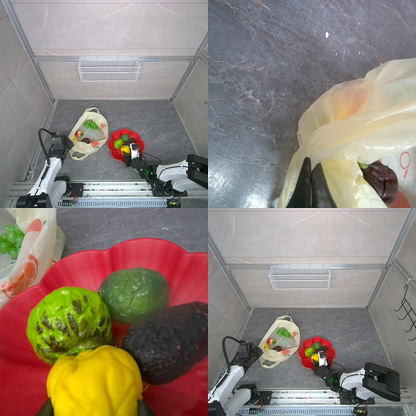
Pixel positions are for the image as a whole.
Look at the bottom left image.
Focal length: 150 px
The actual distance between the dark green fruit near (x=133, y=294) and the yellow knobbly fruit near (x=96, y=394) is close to 3 in.
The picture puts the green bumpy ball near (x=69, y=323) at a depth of 4 in.
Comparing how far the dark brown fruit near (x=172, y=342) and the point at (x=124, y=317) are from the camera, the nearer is the dark brown fruit near (x=172, y=342).
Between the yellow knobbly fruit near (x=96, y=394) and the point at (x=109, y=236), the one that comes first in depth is the yellow knobbly fruit near (x=96, y=394).
